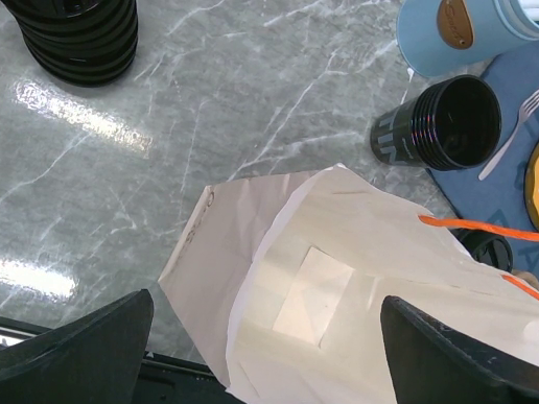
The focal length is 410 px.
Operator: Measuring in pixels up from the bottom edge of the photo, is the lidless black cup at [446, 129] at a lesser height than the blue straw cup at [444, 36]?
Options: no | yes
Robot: yes
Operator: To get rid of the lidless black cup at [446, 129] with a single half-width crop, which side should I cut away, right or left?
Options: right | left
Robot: right
